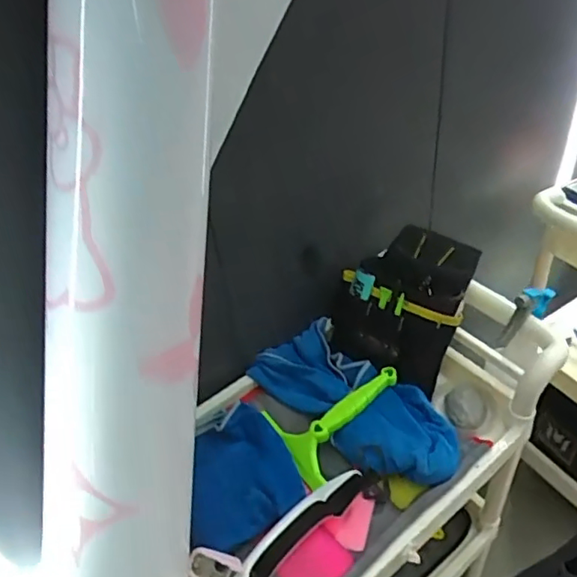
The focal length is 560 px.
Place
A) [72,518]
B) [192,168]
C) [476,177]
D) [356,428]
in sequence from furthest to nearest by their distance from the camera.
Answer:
1. [476,177]
2. [72,518]
3. [356,428]
4. [192,168]

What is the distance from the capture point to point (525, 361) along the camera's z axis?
2.588 feet

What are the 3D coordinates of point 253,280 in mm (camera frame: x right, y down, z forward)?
(-54, -12, 873)

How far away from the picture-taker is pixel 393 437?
0.703m

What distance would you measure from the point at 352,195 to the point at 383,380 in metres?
0.303

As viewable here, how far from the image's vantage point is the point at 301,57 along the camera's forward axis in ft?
1.893

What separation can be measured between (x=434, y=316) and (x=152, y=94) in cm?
44.9

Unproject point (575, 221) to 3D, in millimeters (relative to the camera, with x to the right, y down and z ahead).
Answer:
(478, -112, 935)

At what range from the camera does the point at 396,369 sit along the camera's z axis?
772 millimetres

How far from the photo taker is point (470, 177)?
97.6 centimetres

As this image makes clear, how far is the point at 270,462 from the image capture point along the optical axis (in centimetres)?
71.8

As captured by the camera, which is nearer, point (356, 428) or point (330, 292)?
point (356, 428)

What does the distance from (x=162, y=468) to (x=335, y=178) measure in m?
0.493

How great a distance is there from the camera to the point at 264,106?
25.86 inches

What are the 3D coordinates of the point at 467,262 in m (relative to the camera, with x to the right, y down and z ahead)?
(0.258, -0.037, 0.808)

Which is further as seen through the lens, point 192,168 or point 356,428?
point 356,428

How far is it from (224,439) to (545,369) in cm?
42.9

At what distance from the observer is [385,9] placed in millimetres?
557

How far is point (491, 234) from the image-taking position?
1.101 m

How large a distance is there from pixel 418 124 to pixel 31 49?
0.527m

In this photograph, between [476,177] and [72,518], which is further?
[476,177]

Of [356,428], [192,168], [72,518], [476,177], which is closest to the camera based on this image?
[192,168]

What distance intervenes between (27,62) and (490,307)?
0.645m
